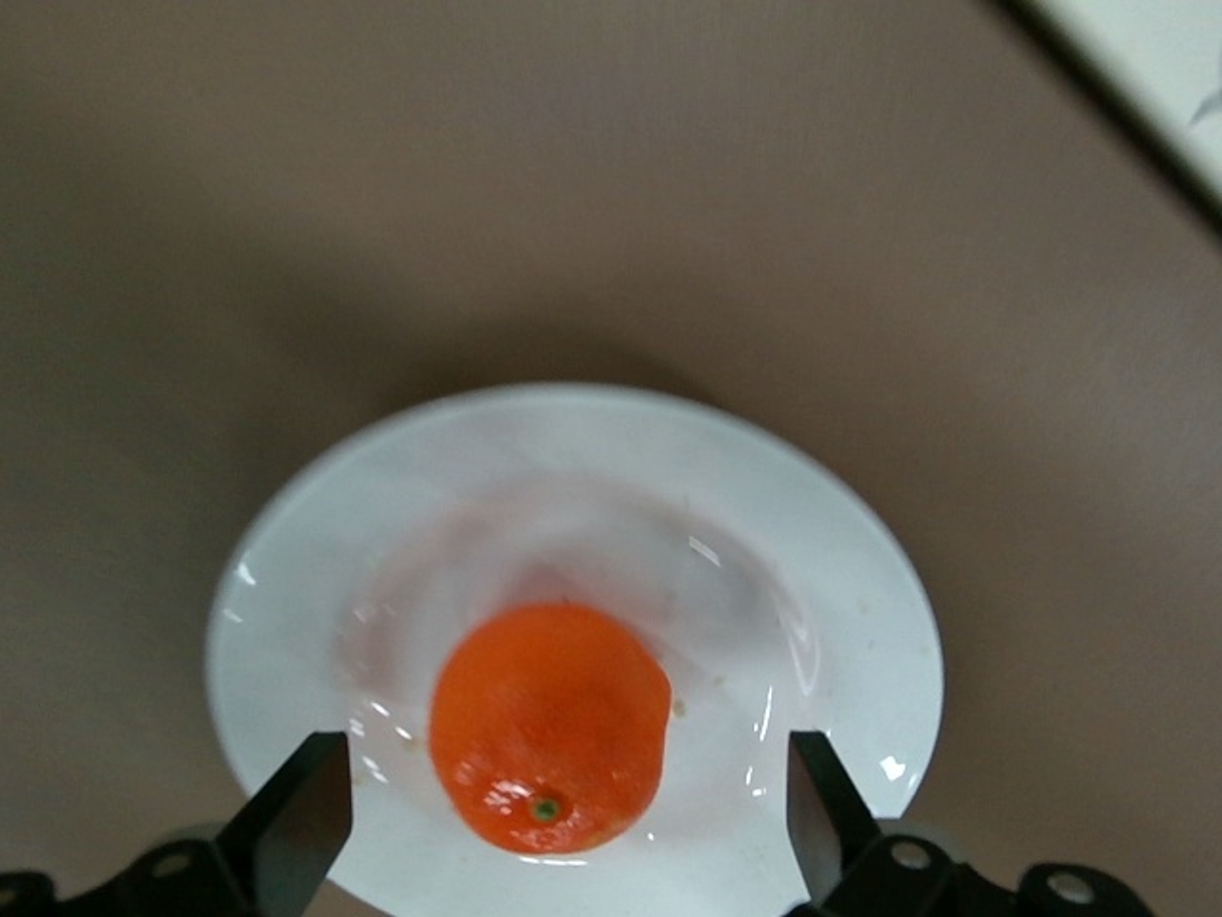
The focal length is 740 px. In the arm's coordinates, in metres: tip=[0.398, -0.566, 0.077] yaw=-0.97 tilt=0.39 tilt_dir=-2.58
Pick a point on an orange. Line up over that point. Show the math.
Orange: pixel (548, 717)
Going straight down, the gripper lands at: (583, 585)
Gap right in the image ≈ -0.007 m
Gap up in the image ≈ -0.012 m
Image right, in the arm's axes = (cos(yaw), sin(yaw)) = (cos(-0.97), sin(-0.97)) = (0.565, -0.825)
Image up, in the arm's axes = (-sin(yaw), cos(yaw)) = (0.825, 0.565)
Move = gap right * image right + gap up * image up = -0.007 * (0.565, -0.825) + (-0.012) * (0.825, 0.565) = (-0.014, -0.001) m
Goal = tip + move = (0.398, -0.566) + (-0.014, -0.001) = (0.384, -0.567) m
Length of the move = sqrt((-0.014)^2 + (-0.001)^2) = 0.014 m
Lined up before the move (within 0.02 m)? 0.014 < 0.02, so yes
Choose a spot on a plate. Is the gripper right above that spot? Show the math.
Plate: pixel (652, 507)
Going straight down, the gripper lands at: (583, 585)
Gap right in the image ≈ 0.021 m
Gap up in the image ≈ 0.025 m
Image right, in the arm's axes = (cos(yaw), sin(yaw)) = (cos(-0.97), sin(-0.97)) = (0.565, -0.825)
Image up, in the arm's axes = (-sin(yaw), cos(yaw)) = (0.825, 0.565)
Move = gap right * image right + gap up * image up = 0.021 * (0.565, -0.825) + 0.025 * (0.825, 0.565) = (0.032, -0.003) m
Goal = tip + move = (0.398, -0.566) + (0.032, -0.003) = (0.430, -0.569) m
Length of the move = sqrt(0.032^2 + (-0.003)^2) = 0.032 m
Lined up (within 0.02 m)? 0.032 >= 0.02, so no
